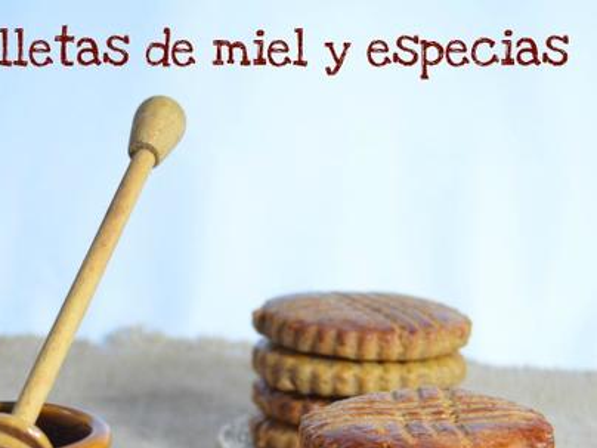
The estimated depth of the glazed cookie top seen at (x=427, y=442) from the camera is 25.9 inches.
